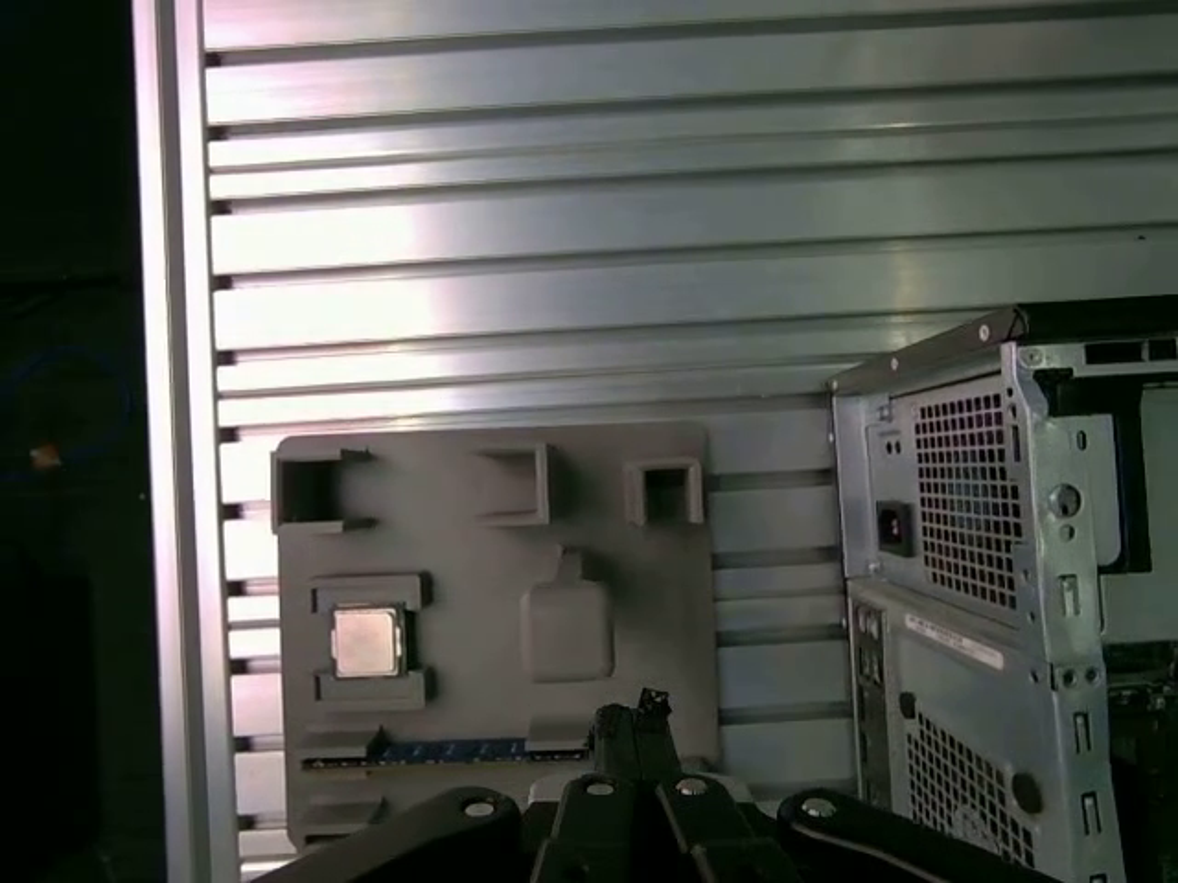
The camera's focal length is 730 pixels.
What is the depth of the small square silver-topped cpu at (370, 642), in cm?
35.5
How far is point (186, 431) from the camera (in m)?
0.382
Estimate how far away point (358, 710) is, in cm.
36.5
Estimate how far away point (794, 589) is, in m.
0.376
